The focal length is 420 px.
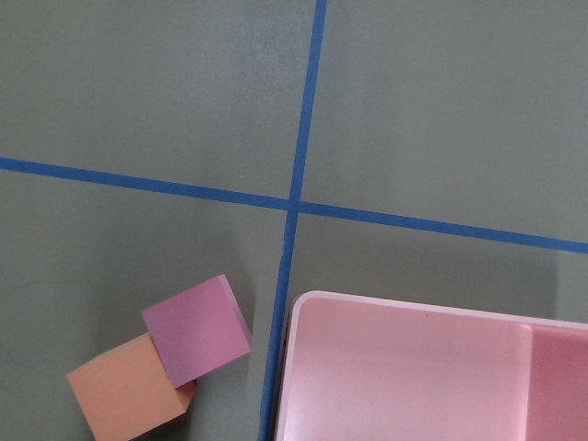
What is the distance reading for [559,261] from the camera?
1.284 ft

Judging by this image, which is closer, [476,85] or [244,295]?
[244,295]

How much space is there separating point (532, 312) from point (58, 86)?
467mm

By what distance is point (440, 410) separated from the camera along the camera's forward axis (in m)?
0.372

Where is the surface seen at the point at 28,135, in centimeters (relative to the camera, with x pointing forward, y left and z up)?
(36.0, 22.7, 7.1)

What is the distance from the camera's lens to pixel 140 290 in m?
0.357

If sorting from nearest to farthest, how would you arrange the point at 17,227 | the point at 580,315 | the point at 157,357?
1. the point at 157,357
2. the point at 17,227
3. the point at 580,315

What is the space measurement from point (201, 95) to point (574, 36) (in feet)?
1.201

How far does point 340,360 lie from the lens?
367mm

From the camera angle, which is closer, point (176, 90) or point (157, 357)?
point (157, 357)

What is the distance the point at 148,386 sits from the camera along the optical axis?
281 millimetres

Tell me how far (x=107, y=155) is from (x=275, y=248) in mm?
165

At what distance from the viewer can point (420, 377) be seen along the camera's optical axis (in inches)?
14.67

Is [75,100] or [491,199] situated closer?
[75,100]

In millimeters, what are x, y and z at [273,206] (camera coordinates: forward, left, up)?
(373, 18, 11)

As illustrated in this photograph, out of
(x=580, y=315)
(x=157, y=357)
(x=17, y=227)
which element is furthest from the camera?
(x=580, y=315)

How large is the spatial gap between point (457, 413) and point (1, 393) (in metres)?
0.385

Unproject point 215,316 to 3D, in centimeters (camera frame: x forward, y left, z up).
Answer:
(28.1, 5.2, -6.5)

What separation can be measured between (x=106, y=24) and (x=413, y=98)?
28.4 cm

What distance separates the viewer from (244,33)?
38.3cm

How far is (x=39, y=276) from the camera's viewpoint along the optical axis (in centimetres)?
35.2

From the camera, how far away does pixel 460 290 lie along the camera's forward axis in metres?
0.382

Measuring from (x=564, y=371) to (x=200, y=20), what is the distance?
1.415 feet
